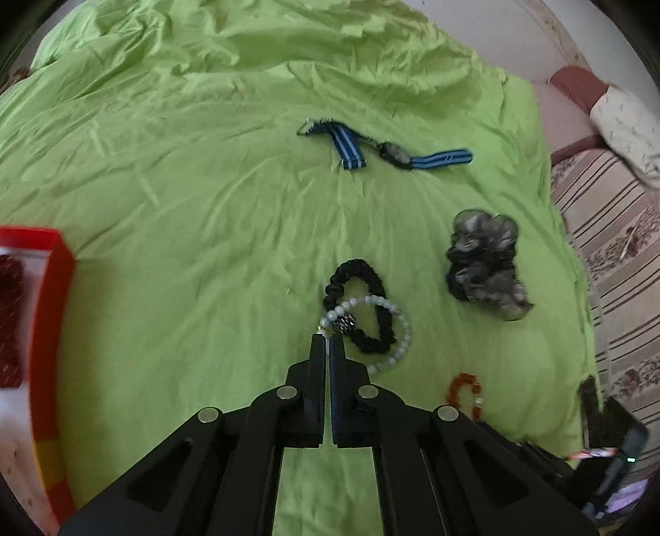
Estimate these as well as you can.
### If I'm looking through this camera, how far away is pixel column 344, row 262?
roughly 16.1 centimeters

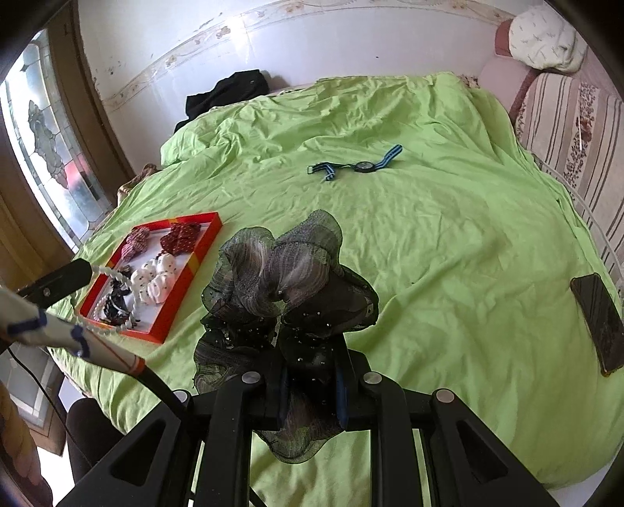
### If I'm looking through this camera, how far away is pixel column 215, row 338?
roughly 10.6 centimeters

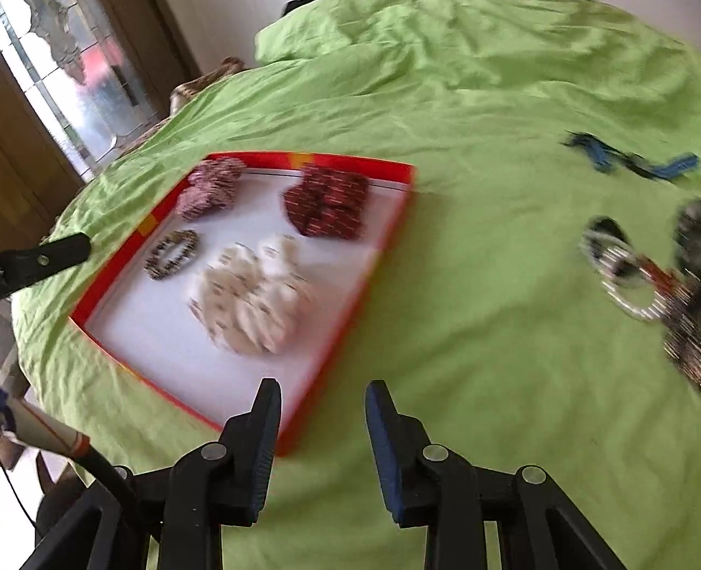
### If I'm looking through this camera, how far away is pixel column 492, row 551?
roughly 11.3 centimeters

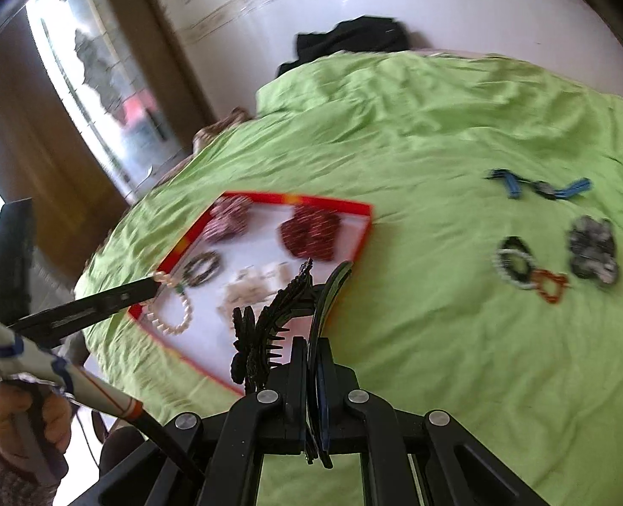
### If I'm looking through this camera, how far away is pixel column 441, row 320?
roughly 22.5 centimeters

